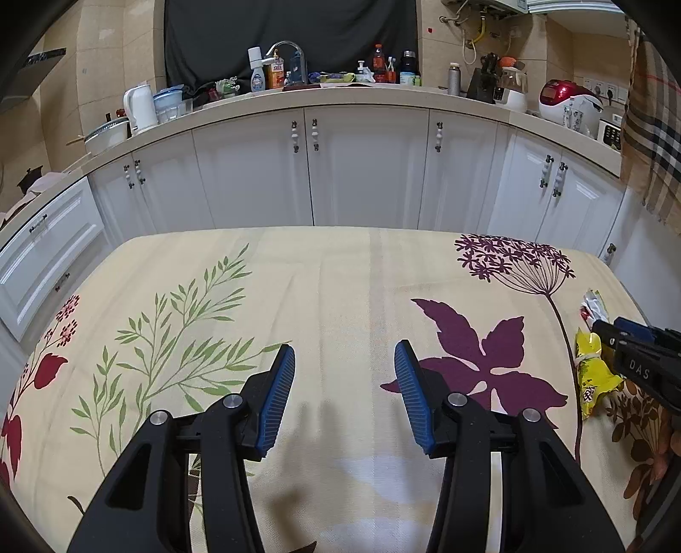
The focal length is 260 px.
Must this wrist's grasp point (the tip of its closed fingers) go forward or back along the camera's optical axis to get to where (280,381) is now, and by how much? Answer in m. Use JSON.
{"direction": "back", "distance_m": 0.037}

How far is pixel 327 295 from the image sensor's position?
20.9 centimetres

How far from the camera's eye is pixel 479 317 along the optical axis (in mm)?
185

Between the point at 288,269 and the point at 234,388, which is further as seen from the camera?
the point at 288,269

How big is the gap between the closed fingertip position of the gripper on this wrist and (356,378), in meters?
0.033

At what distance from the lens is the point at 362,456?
11.7cm

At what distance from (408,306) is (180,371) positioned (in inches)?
7.06

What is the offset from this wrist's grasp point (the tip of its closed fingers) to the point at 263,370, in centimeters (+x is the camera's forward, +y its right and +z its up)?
(2.8, -5.3, -2.1)

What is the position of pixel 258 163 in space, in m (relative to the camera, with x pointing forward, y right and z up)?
(0.840, -0.312, 0.442)

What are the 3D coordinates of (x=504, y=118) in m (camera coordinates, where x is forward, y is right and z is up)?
(0.693, 0.602, 0.631)

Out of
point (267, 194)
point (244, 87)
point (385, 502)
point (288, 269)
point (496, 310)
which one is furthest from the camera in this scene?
point (244, 87)

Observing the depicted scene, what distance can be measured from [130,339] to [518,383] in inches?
12.23

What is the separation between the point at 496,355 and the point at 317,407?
126 millimetres

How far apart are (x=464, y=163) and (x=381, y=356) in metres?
0.968

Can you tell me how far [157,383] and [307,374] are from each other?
0.373ft

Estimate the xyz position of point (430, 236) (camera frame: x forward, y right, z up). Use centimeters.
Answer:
(27.1, 9.4, 5.3)

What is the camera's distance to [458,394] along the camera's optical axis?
75mm

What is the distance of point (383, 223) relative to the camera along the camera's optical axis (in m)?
1.045

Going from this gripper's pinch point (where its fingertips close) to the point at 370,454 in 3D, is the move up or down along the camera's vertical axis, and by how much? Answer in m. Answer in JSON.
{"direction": "down", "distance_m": 0.055}

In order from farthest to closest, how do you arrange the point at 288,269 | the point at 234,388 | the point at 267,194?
the point at 267,194, the point at 288,269, the point at 234,388

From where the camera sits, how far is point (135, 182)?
79.8 centimetres

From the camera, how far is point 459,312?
0.626ft

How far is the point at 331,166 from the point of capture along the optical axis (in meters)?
0.869

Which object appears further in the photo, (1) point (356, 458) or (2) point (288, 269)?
(2) point (288, 269)

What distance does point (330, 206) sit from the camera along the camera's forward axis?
3.212 ft

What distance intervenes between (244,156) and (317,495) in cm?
98.0

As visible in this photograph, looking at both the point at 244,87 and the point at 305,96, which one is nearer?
the point at 305,96
